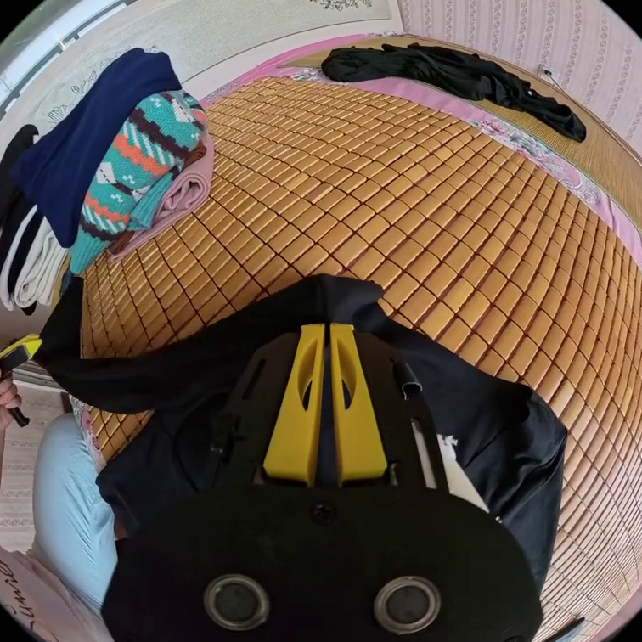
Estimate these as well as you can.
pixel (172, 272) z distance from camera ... 27.6 cm.
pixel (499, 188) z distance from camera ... 23.7 cm.
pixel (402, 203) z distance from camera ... 24.7 cm.
